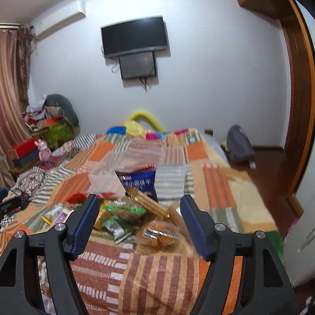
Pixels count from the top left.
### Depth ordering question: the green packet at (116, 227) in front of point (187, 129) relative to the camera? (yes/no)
Yes.

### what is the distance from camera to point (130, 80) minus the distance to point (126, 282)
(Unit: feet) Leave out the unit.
4.5

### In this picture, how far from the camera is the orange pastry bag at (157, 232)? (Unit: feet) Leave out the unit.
0.8

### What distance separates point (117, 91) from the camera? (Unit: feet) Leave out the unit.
5.3

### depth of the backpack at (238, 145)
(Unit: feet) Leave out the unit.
5.0

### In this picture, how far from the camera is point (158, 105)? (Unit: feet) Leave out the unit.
5.5

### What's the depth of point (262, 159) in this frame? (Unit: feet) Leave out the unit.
5.3

